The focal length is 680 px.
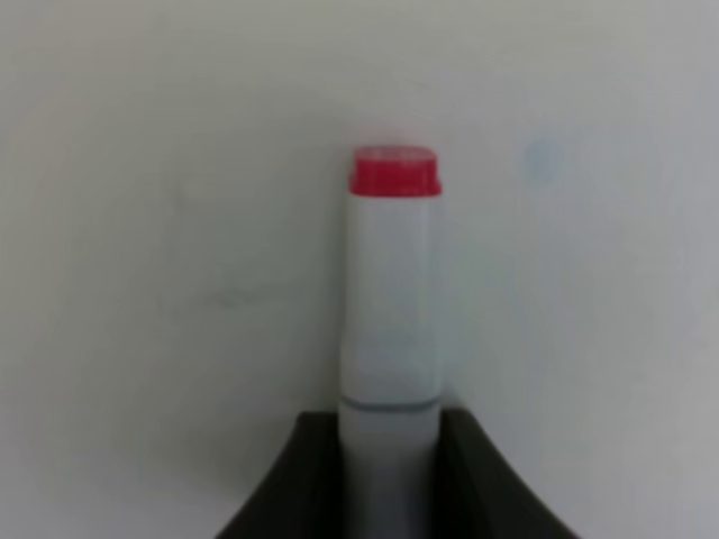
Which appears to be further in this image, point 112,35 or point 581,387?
point 581,387

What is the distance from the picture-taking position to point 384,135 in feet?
0.36

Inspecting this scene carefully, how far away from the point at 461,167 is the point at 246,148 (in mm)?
35

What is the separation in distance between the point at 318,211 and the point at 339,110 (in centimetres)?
1.7

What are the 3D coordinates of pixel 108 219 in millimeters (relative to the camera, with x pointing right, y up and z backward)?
(-41, 8, -114)

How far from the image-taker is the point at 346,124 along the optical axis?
0.358ft

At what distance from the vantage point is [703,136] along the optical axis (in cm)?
11.0

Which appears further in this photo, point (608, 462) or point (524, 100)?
point (608, 462)

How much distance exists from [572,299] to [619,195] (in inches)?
0.76

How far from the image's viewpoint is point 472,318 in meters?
0.12

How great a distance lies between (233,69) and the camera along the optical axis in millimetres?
105

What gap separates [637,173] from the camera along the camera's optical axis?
112 millimetres

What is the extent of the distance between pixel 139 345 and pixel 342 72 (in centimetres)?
5.9

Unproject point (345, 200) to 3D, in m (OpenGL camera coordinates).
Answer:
(-0.002, 0.011, -0.113)

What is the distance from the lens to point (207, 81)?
0.11m

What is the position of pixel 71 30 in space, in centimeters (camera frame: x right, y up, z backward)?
(-4.3, 3.5, -10.3)

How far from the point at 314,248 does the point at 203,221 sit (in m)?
0.02

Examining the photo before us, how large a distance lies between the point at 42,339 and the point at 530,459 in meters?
0.09

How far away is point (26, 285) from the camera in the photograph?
0.12 meters

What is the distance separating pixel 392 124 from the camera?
4.30 inches

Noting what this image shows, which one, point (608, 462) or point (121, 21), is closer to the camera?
point (121, 21)
